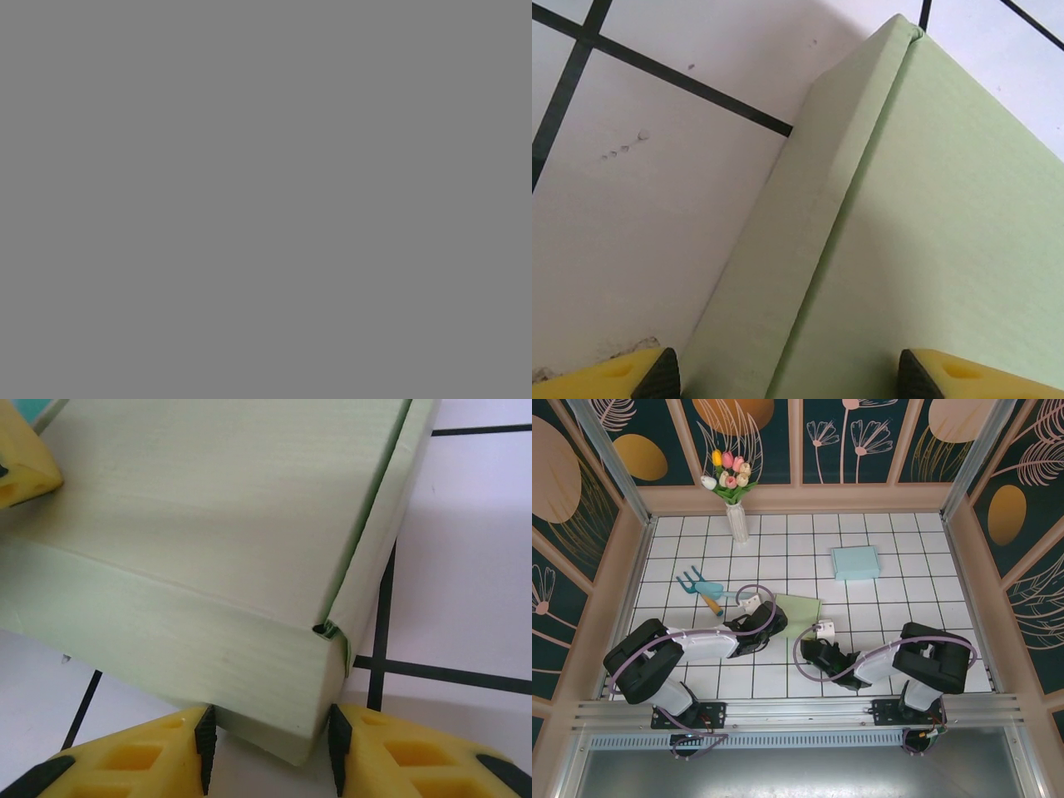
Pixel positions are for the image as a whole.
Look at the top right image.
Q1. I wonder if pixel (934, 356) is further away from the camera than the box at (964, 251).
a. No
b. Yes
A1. a. No

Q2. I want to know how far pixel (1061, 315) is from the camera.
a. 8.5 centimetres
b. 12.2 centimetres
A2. b. 12.2 centimetres

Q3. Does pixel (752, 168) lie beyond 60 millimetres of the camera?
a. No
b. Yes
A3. b. Yes

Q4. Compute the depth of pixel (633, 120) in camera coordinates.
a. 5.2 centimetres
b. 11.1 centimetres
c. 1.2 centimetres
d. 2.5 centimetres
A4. b. 11.1 centimetres

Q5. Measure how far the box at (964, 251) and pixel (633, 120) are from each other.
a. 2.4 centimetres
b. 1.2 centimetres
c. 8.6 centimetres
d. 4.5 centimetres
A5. c. 8.6 centimetres

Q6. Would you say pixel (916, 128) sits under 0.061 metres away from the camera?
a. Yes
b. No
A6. b. No

